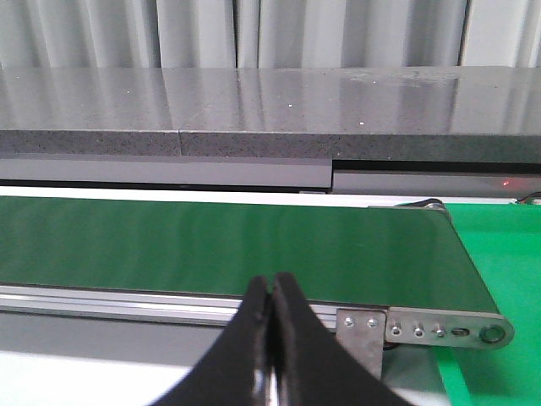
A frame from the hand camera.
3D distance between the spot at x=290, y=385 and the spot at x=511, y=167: 61.8 cm.
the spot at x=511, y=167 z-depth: 58.2 cm.
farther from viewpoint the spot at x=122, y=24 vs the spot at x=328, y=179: The spot at x=122, y=24.
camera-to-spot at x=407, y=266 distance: 33.1 cm.
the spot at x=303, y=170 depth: 61.7 cm.
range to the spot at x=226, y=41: 120.5 cm.
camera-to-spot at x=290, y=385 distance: 6.7 cm.
